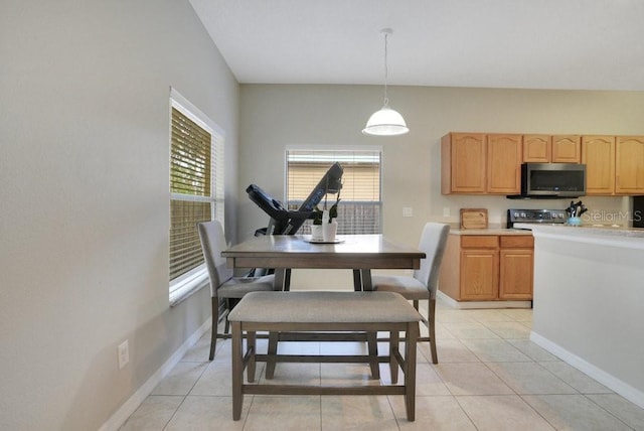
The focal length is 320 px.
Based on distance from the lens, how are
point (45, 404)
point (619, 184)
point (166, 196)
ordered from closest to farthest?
point (45, 404), point (166, 196), point (619, 184)

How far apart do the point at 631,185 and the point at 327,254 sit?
4.37m

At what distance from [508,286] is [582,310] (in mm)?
1415

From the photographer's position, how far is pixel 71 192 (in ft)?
4.20

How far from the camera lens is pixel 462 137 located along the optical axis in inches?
149

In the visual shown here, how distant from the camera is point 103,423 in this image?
1.47 m

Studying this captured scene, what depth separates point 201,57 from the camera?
272cm

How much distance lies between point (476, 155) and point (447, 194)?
574mm

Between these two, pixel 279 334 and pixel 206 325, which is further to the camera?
pixel 206 325

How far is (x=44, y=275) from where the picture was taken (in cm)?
115

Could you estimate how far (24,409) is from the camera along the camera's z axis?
108 cm

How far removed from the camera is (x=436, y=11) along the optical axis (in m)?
2.53

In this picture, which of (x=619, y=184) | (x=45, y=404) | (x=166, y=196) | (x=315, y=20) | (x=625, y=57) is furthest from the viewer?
(x=619, y=184)

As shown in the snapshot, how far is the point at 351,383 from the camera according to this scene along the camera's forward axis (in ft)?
6.57

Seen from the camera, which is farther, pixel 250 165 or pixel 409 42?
pixel 250 165

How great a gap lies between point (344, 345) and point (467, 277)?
5.83 ft

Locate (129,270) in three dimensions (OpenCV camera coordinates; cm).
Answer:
(-102, 29, 168)

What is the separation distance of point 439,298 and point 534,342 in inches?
53.7

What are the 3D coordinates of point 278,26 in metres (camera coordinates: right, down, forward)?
(-0.38, -1.64, 2.77)

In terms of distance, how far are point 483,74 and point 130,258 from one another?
3952 mm

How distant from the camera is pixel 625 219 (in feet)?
13.6

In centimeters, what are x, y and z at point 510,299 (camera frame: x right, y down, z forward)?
(212, 94, 357)

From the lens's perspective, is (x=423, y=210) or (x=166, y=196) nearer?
(x=166, y=196)
